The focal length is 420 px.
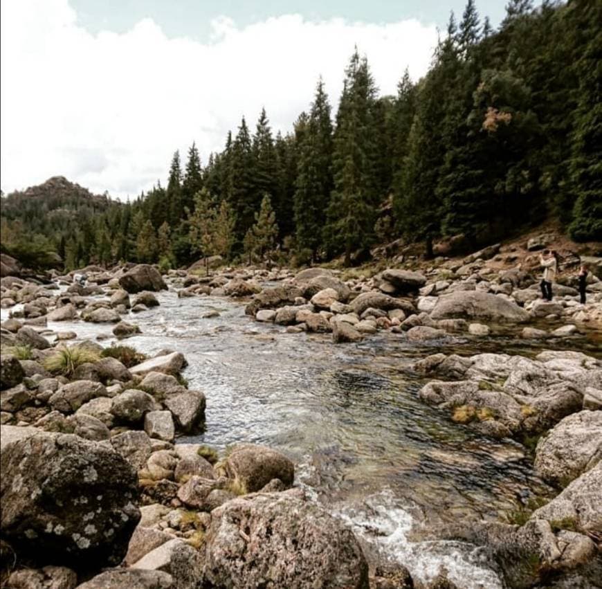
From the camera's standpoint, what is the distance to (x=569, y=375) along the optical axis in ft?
28.9

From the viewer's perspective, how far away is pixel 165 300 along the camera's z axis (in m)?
27.0

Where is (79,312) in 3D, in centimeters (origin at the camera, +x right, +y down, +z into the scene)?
(-1143, 93, 2152)

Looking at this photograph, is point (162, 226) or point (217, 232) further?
point (162, 226)

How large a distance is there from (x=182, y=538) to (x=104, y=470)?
136 centimetres

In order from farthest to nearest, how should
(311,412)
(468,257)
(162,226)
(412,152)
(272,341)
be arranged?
(162,226) > (412,152) > (468,257) > (272,341) > (311,412)

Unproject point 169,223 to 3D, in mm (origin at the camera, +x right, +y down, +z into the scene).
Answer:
(-22463, -12091, 71500)

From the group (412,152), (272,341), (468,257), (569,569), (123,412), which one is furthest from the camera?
(412,152)

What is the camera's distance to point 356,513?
529cm

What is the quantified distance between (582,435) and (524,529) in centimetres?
227

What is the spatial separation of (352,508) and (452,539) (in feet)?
4.11

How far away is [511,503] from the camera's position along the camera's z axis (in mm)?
5441

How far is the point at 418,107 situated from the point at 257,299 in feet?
89.2

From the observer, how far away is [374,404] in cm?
900

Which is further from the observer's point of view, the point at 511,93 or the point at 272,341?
the point at 511,93

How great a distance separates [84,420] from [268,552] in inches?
173

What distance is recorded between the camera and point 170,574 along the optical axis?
3.51 metres

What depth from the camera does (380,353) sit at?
13203 mm

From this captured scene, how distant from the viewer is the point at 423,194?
3575 cm

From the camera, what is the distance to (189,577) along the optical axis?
11.9ft

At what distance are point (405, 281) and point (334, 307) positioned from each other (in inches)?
217

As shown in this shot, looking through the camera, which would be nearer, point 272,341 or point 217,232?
point 272,341

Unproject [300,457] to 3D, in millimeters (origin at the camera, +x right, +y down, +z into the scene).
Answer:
(-6, 2631, 6754)
